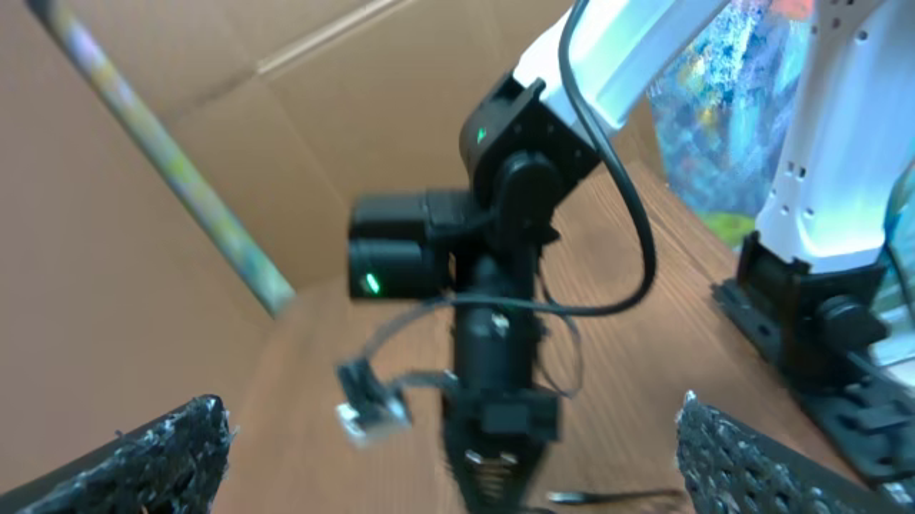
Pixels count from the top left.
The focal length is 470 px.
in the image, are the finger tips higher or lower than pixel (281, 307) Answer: Lower
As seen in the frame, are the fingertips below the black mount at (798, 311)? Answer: Yes
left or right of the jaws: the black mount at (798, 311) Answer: Right
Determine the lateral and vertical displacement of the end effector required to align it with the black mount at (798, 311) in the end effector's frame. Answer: Right: 9.7 inches and down: 4.3 inches
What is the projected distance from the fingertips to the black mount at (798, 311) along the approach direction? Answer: Around 8.3 inches
